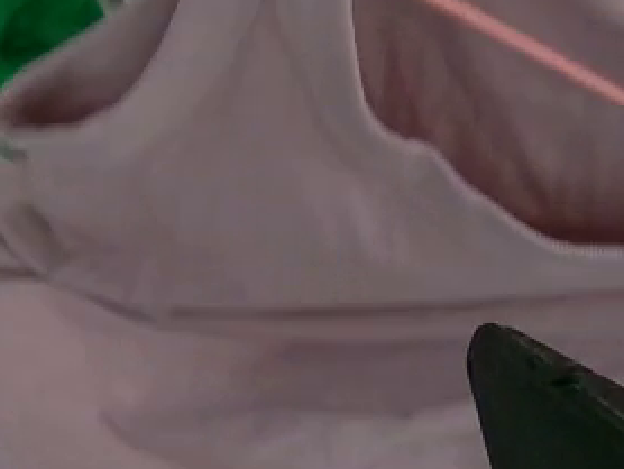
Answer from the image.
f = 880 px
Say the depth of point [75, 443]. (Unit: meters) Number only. 0.46
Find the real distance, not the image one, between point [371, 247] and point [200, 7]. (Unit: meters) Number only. 0.11
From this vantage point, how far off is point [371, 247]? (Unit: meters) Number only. 0.33
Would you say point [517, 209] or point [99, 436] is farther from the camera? point [99, 436]
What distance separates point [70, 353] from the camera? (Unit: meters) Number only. 0.47
